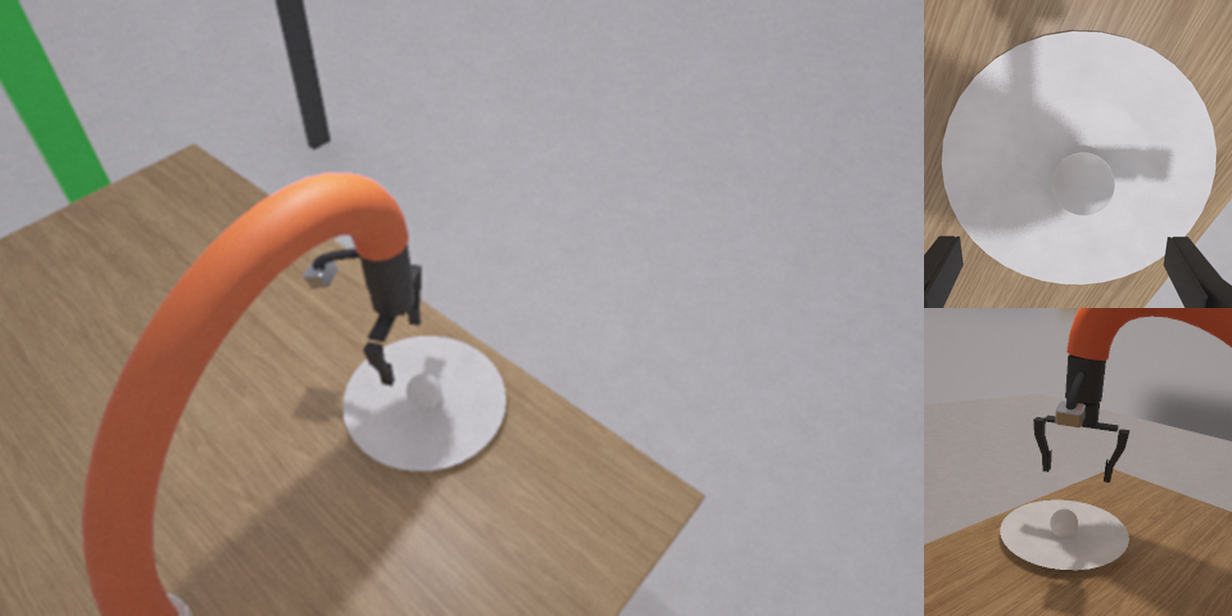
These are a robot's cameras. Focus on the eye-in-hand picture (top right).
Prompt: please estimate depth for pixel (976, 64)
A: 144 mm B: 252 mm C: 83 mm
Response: B

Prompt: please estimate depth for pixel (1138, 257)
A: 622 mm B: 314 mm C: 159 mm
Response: B

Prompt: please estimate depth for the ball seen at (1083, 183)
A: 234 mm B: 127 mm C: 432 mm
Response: A

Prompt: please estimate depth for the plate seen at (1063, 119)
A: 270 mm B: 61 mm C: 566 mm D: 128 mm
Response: A

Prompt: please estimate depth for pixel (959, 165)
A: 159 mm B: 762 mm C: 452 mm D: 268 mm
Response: D

